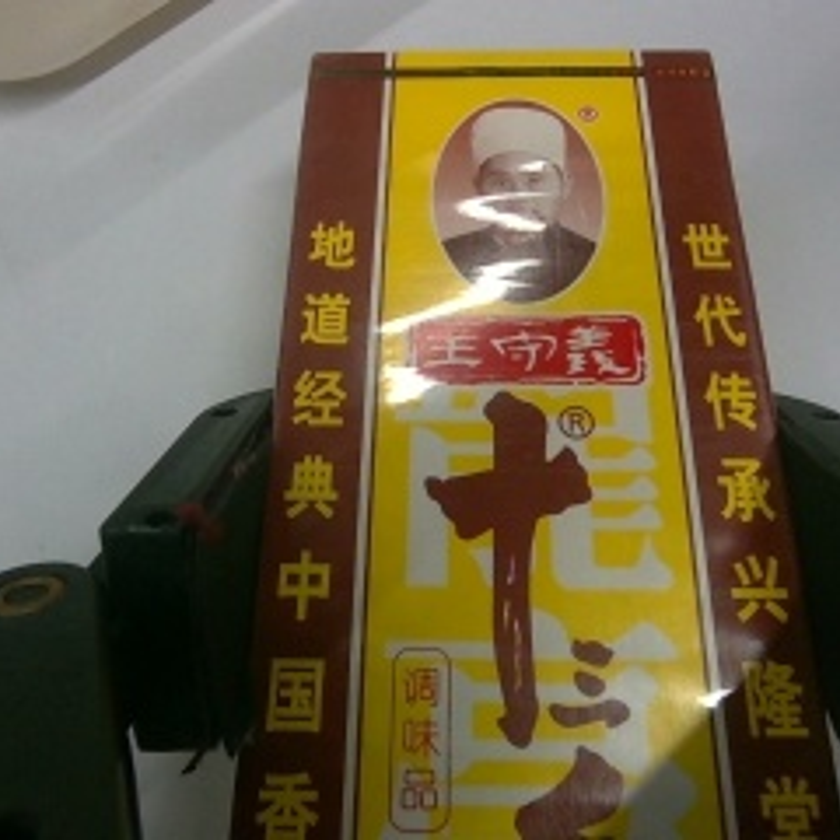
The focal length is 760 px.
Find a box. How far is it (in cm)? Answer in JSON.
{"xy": [533, 673], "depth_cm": 7.0}
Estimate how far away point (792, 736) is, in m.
0.067
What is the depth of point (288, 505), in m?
0.077
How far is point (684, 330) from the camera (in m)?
0.083
